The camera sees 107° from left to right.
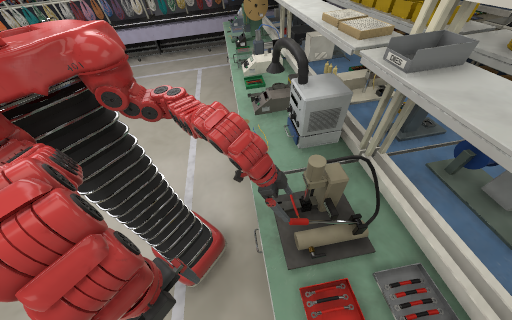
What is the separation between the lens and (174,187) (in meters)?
2.193

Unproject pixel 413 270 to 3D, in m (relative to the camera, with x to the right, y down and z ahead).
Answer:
(0.625, 0.439, 0.757)

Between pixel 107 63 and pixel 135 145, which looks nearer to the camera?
pixel 107 63

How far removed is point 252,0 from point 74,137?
101.49 inches

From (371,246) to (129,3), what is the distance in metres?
6.657

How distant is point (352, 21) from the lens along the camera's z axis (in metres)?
0.793

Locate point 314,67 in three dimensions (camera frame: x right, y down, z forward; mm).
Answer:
(628, -994, 2047)

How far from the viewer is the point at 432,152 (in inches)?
45.27

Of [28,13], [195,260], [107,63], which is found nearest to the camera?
[107,63]

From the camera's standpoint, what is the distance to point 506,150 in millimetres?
334

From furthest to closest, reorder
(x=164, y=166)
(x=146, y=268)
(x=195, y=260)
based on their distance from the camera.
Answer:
(x=164, y=166)
(x=195, y=260)
(x=146, y=268)

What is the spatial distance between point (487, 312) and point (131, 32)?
6.439 meters

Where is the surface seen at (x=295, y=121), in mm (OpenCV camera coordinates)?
(252, -246, 1218)

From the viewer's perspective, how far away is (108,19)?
4.510 m

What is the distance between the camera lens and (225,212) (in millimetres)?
1933

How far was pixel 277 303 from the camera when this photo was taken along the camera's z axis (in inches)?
28.45

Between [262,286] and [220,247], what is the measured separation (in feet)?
1.449

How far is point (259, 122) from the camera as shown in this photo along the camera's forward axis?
4.851 feet

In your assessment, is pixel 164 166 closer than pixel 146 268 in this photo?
No

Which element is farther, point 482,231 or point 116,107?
point 482,231

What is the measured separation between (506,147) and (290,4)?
1.370 metres

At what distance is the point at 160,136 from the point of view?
2.842 metres

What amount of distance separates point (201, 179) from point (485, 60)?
2199 millimetres
